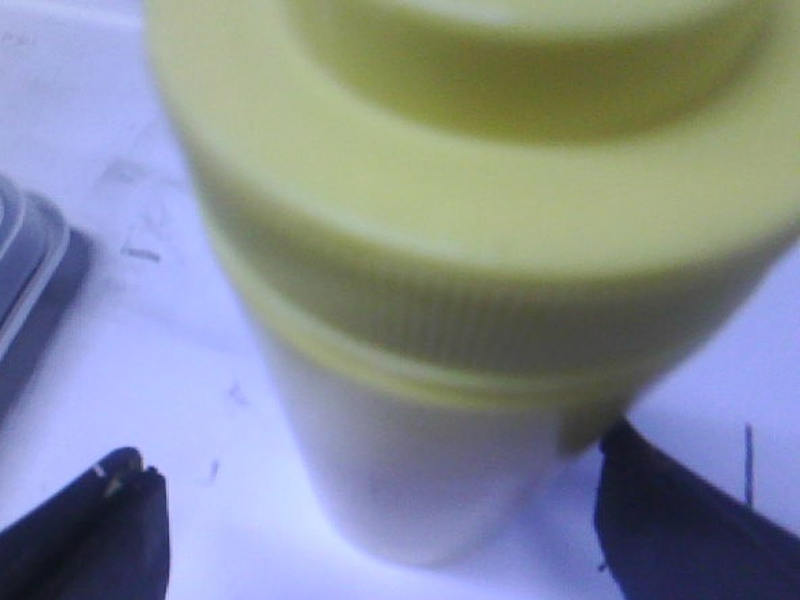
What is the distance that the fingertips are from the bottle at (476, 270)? 6.3 centimeters
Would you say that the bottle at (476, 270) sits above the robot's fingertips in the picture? yes
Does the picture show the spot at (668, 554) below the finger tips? yes
